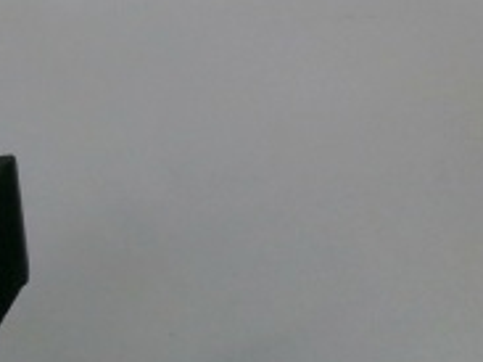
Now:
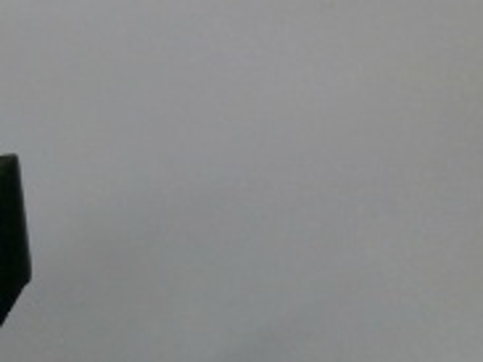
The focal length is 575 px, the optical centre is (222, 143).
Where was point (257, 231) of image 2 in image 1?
[263, 214]
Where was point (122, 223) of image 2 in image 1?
[139, 197]
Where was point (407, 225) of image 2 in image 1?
[404, 220]
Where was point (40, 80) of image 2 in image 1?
[71, 65]
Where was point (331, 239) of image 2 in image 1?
[331, 226]
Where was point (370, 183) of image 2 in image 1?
[373, 180]
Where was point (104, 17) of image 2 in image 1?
[134, 12]
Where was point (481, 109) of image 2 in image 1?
out of view
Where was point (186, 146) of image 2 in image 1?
[202, 134]
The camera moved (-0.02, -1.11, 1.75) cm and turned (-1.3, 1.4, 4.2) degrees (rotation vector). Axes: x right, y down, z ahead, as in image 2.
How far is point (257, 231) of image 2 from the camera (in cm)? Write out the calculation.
Match in image 1: (263, 214)
Lens distortion: small
Corrected for the turn = (263, 214) rotated by (1.3, -1.4, -4.2) degrees = (253, 198)
Disparity in y = 198 - 231 = -33 px
Pixels from centre = 198 - 143 = 55 px
Depth = (focal length × move down - pixels from centre × move ahead) / disparity = (575 × (-1.11) - 55 × 1.75) / (-33) = (-638.25 - 96.25) / (-33) = -734.5 / (-33) = 22.3 cm
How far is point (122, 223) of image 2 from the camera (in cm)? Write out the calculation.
Match in image 1: (139, 197)
Lens distortion: small
Corrected for the turn = (139, 197) rotated by (1.3, -1.4, -4.2) degrees = (129, 191)
Disparity in y = 191 - 223 = -32 px
Pixels from centre = 191 - 143 = 48 px
Depth = (focal length × move down - pixels from centre × move ahead) / disparity = (575 × (-1.11) - 48 × 1.75) / (-32) = (-638.25 - 84) / (-32) = -722.25 / (-32) = 22.6 cm
